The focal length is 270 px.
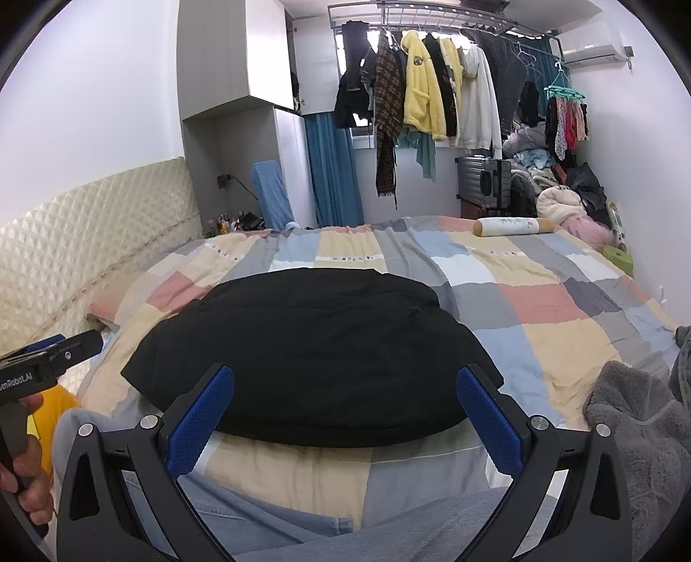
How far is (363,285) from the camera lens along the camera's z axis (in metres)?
0.451

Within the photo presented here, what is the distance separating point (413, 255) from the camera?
81.5 cm

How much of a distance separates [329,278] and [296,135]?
1790mm

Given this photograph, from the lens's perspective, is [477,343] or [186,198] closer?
[477,343]

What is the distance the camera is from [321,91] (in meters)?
1.803

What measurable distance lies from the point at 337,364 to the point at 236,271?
68.4cm

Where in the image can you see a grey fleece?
[638,423]

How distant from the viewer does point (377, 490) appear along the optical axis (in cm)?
25.8

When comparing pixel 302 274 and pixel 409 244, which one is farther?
pixel 409 244

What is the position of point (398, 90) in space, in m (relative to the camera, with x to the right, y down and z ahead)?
(0.304, -1.075, 1.129)

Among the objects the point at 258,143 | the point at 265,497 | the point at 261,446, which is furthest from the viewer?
the point at 258,143

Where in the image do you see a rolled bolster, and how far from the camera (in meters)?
(510, 227), 0.889 meters

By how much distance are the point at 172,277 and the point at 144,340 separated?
459 mm

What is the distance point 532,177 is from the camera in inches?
62.13

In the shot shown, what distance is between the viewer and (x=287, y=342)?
0.330m

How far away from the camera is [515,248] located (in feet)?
2.643

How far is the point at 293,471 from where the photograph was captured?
289 millimetres

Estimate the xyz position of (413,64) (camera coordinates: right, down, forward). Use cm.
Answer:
(38.8, -122.6, 103.6)

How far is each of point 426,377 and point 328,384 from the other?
11.5 cm
